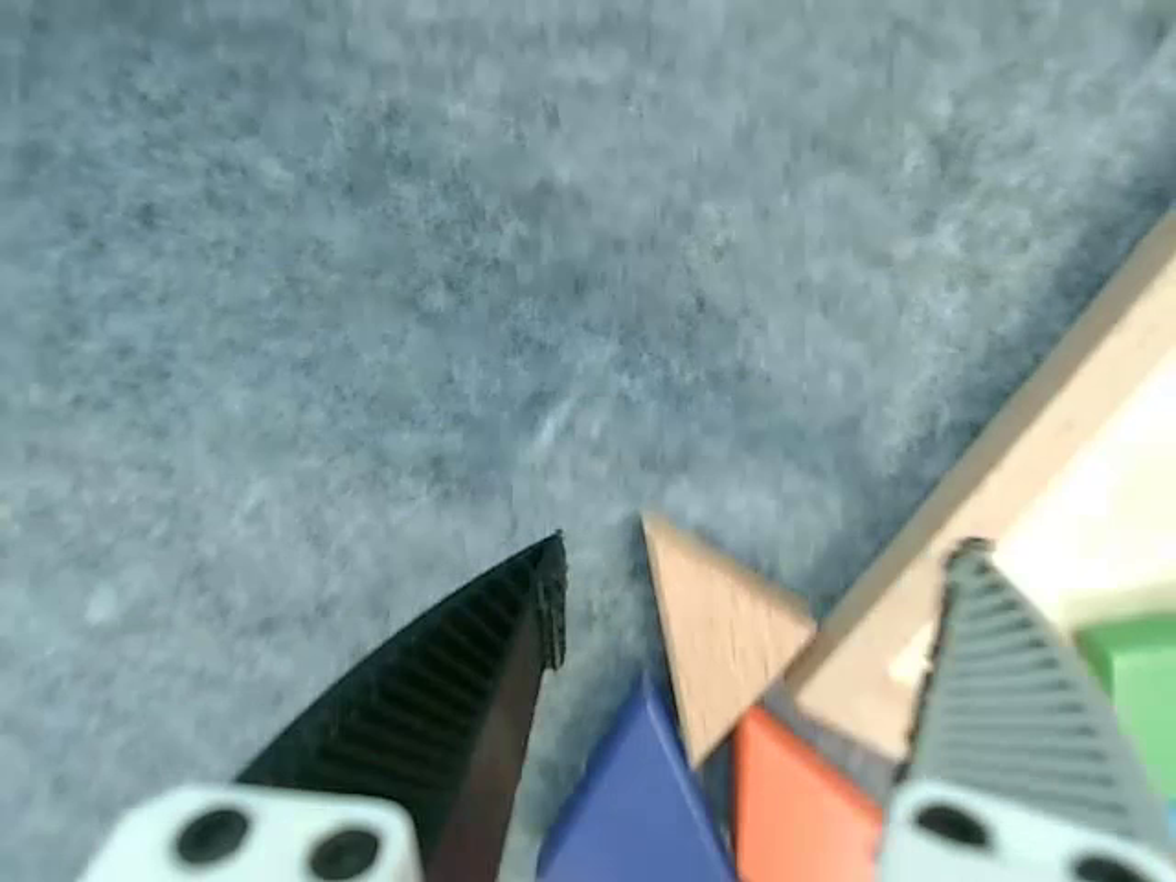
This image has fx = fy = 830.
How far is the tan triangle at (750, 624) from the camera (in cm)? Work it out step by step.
Actual size: about 2.4 cm
Edge pixels: (664, 641), (808, 614)
Size in pixels = sqrt((808 - 664)^2 + (641 - 614)^2) = 147 px
Distance = focal length * actual size / size in pixels = 830 * 2.4 / 147 = 13.6 cm
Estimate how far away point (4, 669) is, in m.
0.151
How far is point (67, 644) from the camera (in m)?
0.149
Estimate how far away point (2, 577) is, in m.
0.145
